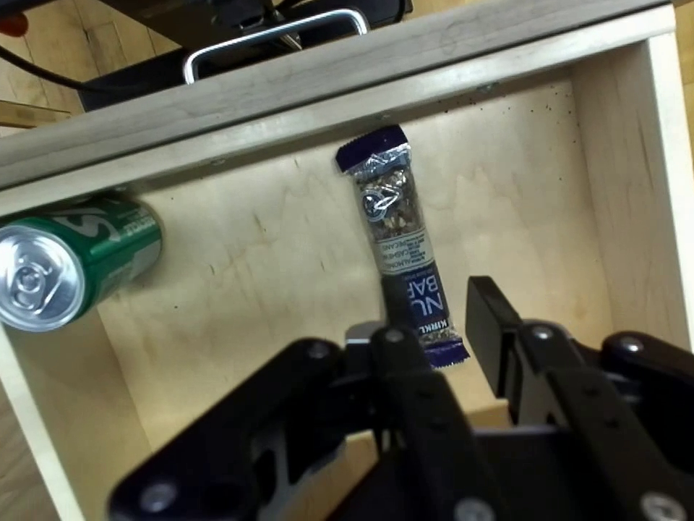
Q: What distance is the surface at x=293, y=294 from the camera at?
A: approx. 36.2 centimetres
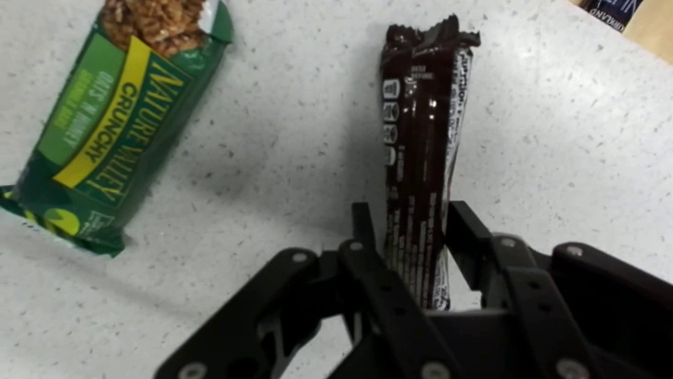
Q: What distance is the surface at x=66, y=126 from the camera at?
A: approx. 14.4 centimetres
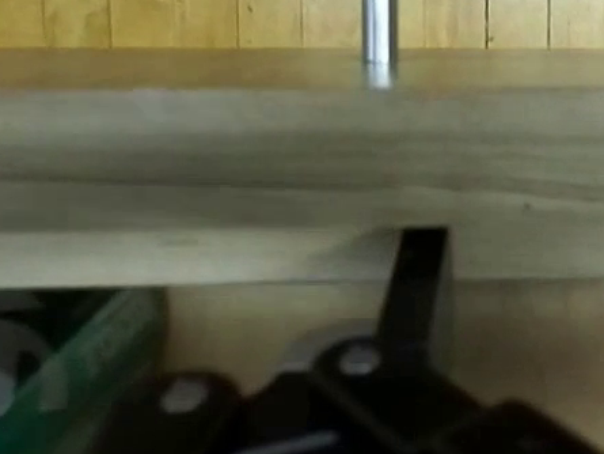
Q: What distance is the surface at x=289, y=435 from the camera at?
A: approx. 11.0 centimetres
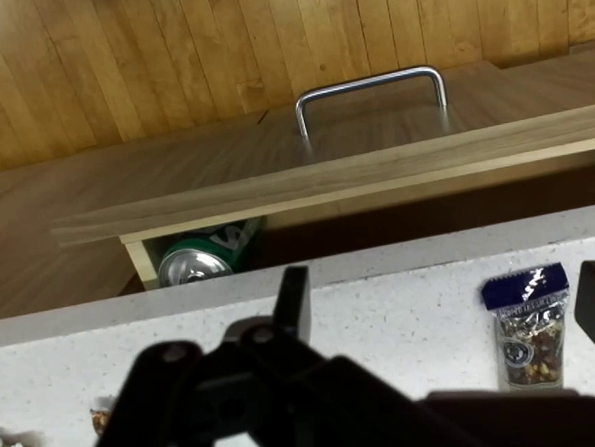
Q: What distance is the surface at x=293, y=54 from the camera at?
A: approx. 105.2 centimetres
